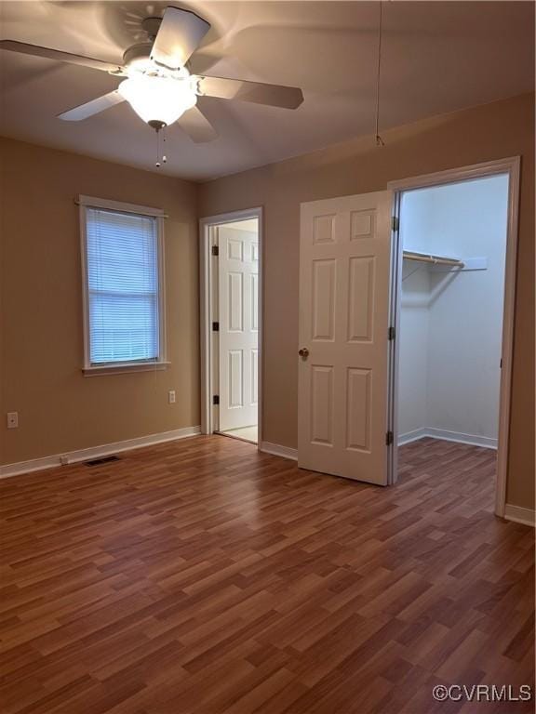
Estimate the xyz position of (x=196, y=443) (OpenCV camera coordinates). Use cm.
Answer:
(-70, 86, 480)

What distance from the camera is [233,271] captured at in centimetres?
519

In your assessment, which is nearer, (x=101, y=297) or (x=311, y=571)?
(x=311, y=571)

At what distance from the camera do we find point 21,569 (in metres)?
2.46

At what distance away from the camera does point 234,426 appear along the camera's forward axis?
17.5 feet

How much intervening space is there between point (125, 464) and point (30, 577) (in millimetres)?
1780

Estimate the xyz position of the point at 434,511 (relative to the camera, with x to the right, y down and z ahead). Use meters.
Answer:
(1.09, 1.01, 3.18)

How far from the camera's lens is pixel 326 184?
3889 millimetres

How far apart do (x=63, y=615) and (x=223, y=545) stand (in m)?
0.88

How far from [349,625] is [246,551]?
2.49 feet

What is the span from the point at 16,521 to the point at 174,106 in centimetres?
257

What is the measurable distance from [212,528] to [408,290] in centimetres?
301

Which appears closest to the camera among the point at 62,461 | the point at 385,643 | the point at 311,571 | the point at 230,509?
the point at 385,643

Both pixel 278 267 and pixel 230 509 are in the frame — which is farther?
pixel 278 267

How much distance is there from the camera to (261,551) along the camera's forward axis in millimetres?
2631

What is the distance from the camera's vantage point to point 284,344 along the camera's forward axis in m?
4.30

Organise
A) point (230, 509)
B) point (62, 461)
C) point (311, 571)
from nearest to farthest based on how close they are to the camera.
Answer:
point (311, 571), point (230, 509), point (62, 461)

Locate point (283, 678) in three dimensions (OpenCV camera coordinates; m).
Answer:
(0.05, 1.15, 1.73)

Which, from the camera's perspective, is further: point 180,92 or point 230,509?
point 230,509

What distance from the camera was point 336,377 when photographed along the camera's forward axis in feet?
12.5

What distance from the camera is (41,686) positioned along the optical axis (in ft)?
5.57

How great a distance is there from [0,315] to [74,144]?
1.45 m

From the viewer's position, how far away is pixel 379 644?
1.91 metres
